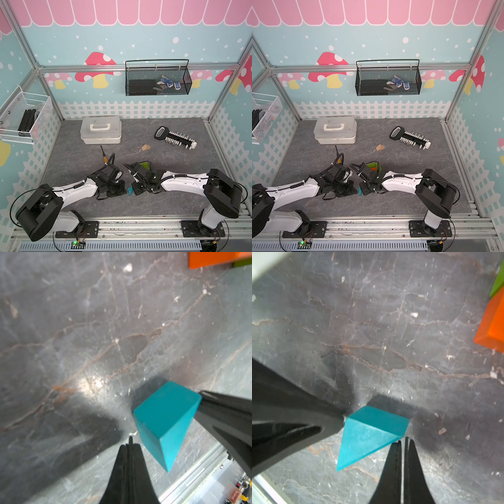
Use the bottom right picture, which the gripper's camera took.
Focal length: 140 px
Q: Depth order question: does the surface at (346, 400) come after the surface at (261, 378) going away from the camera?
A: Yes
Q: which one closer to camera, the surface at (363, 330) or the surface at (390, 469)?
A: The surface at (390, 469)
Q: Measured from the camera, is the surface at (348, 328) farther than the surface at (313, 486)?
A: No
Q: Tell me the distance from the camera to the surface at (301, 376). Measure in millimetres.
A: Around 155 mm
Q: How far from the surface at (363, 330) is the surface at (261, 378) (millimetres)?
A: Around 76 mm
